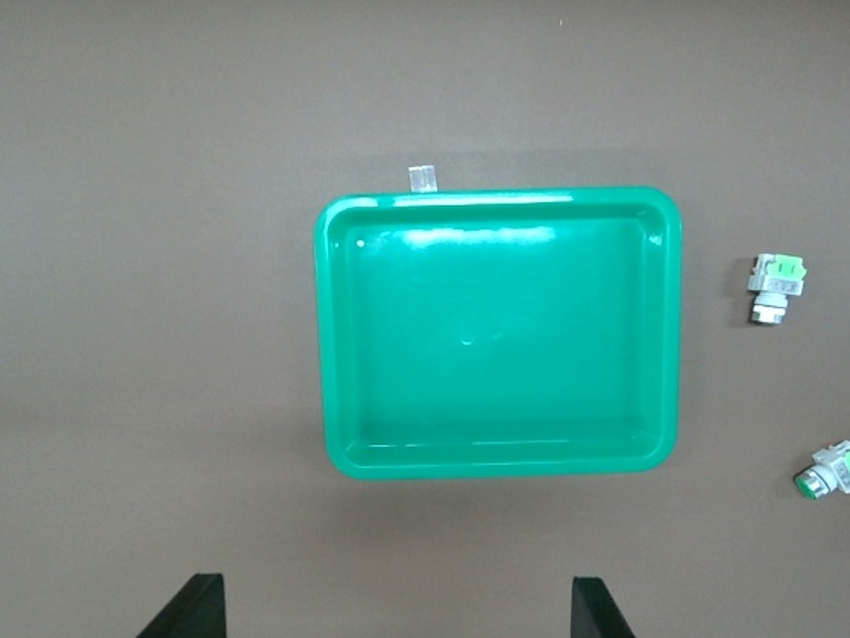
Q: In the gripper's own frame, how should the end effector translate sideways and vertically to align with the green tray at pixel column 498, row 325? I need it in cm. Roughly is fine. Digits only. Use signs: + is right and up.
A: [7, 7]
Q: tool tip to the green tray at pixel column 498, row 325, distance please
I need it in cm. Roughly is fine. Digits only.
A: 42
